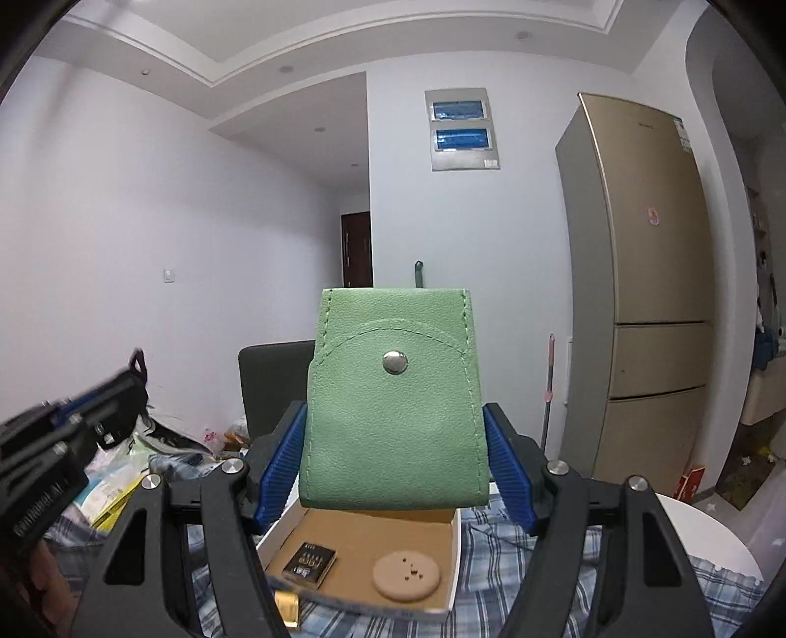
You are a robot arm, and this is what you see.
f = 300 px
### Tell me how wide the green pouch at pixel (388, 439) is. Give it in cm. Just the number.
6.7

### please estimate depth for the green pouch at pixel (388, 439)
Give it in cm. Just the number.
10.4

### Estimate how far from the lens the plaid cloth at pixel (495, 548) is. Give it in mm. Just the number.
317

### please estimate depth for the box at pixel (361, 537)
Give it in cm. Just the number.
35.7

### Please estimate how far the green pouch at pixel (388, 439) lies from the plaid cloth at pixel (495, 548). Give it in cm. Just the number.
36.9

